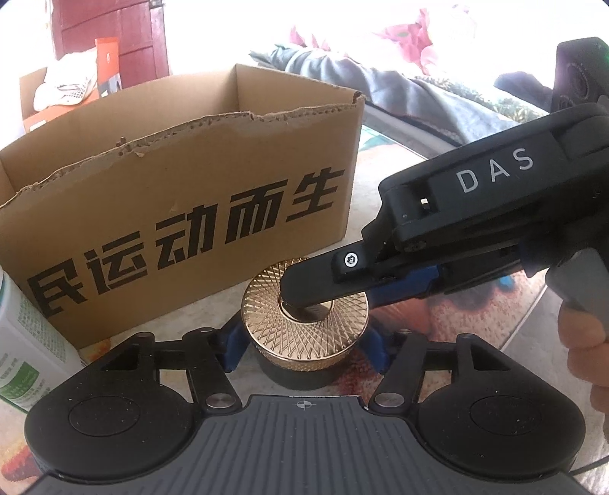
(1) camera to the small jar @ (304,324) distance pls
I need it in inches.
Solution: ~4.4 inches.
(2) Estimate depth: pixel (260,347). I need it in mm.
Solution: ~106 millimeters.
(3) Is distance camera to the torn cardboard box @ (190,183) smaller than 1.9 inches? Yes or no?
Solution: No.
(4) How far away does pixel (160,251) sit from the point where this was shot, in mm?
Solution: ~127 millimeters.
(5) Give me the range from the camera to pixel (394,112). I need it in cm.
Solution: ~42.8 centimeters.
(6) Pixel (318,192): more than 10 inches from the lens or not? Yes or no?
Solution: No.
